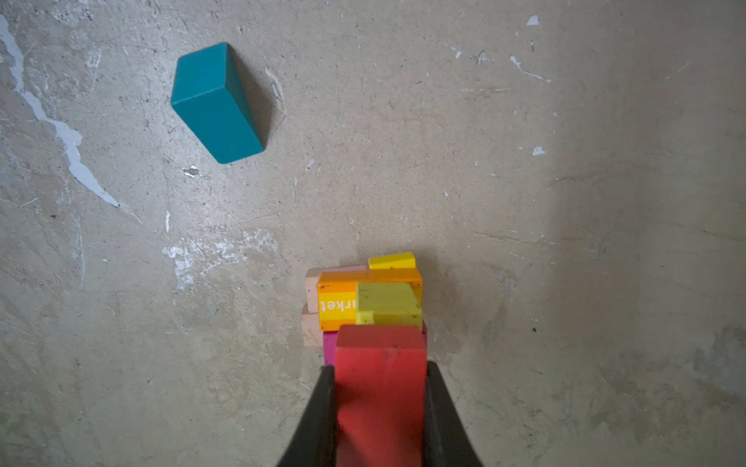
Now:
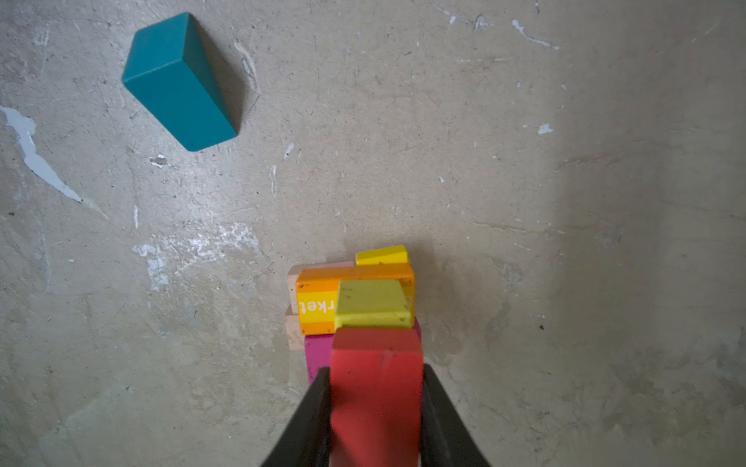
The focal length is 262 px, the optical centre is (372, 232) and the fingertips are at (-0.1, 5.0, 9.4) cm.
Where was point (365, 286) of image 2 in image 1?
[380, 287]
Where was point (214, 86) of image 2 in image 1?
[246, 107]
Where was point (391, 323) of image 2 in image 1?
[401, 322]
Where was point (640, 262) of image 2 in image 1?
[623, 271]
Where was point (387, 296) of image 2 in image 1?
[401, 297]
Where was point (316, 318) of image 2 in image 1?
[335, 316]
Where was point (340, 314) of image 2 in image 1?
[362, 311]
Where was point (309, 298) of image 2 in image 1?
[329, 298]
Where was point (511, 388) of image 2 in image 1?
[506, 386]
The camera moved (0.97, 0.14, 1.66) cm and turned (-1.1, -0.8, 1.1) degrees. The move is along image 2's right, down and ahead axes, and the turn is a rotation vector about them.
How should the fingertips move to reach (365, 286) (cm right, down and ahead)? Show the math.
Match in image 1: (380, 287)
Lens distortion: small
Corrected for the turn = (380, 287) rotated by (1.1, 0.8, -1.1) degrees = (385, 282)
Shift in x = 385 - 365 = 20 px
Pixels from centre = 385 - 372 = 13 px
Depth = (focal length × move right - pixels from centre × move ahead) / shift = (262 × 0.97 - 13 × 1.66) / 20 = (254.14 - 21.58) / 20 = 232.56 / 20 = 11.6 cm
Right of the camera ≈ -0.3 cm
Down from the camera ≈ 2.2 cm
Offset = (right, down, depth) - fingertips = (-0.3, 2.2, 11.6) - (-0.1, 5.0, 9.4) = (-0.2, -2.8, 2.2) cm
Is that point where the fingertips would close? no
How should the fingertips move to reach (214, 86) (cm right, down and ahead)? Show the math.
Match in image 1: (246, 107)
Lens distortion: small
Corrected for the turn = (246, 107) rotated by (1.1, 0.8, -1.1) degrees = (247, 104)
Shift in x = 247 - 214 = 33 px
Pixels from centre = 247 - 372 = -125 px
Depth = (focal length × move right - pixels from centre × move ahead) / shift = (262 × 0.97 - (-125) × 1.66) / 33 = (254.14 - (-207.5)) / 33 = 461.64 / 33 = 14.0 cm
Right of the camera ≈ -8.5 cm
Down from the camera ≈ -7.3 cm
Offset = (right, down, depth) - fingertips = (-8.5, -7.3, 14.0) - (-0.1, 5.0, 9.4) = (-8.4, -12.3, 4.6) cm
Is that point where the fingertips would close? no
